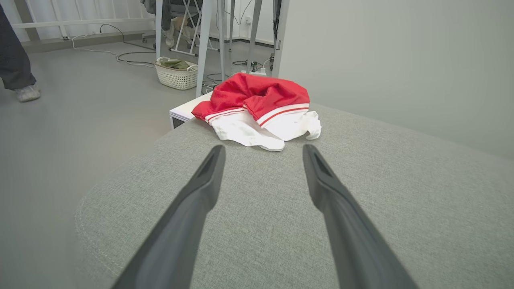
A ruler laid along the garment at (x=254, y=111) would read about 23 centimeters.
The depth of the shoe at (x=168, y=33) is 227 centimeters.
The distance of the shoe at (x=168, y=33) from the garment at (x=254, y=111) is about 249 centimeters.
